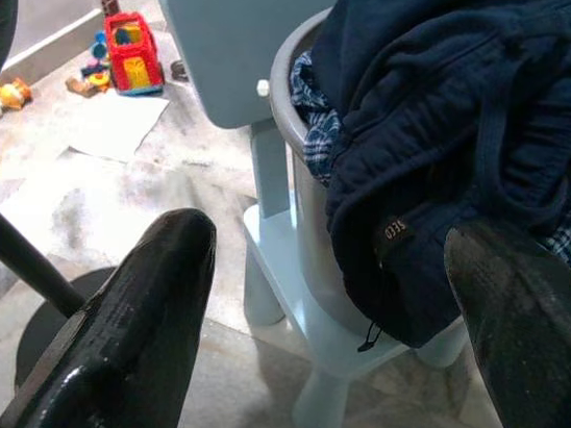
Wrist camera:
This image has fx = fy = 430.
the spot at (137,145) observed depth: 1.106 metres.
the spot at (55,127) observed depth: 1.146 metres.
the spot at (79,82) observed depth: 1.233 metres.
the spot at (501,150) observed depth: 0.207 metres.
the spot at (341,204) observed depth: 0.242 metres.
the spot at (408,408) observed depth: 0.753 metres.
